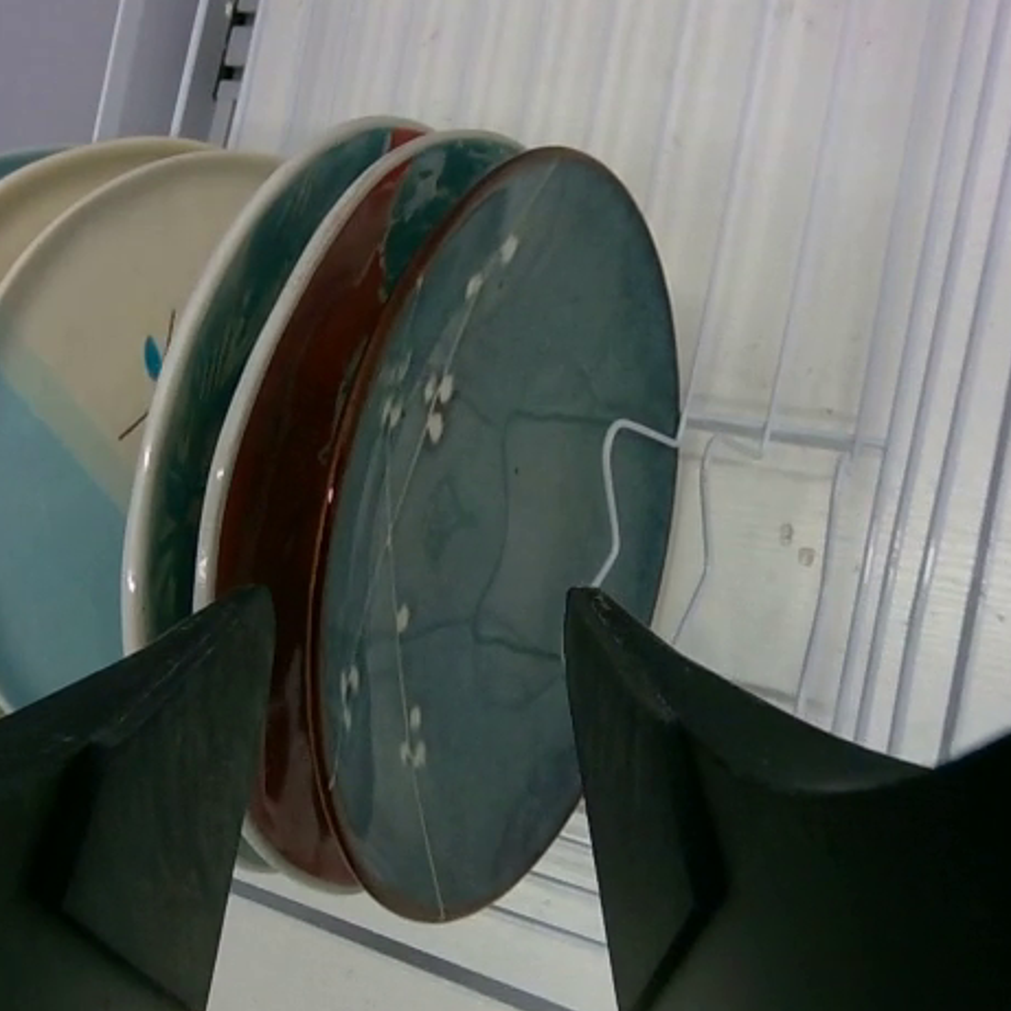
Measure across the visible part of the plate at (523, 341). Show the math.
Physical size ≈ 19.2 cm
Edge pixels: (384, 903), (580, 154)
Apparent size = √((580 - 384)² + (903 - 154)²) = 774 px
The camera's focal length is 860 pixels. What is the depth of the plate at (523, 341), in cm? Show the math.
Depth = focal length · physical size / apparent size = 860 · 19.2 / 774 = 21.3 cm
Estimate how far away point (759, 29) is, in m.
0.344
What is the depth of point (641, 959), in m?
0.090
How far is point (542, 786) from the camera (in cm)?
27.2
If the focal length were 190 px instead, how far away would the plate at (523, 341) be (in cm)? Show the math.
Depth = focal length · physical size / apparent size = 190 · 19.2 / 774 = 4.7 cm
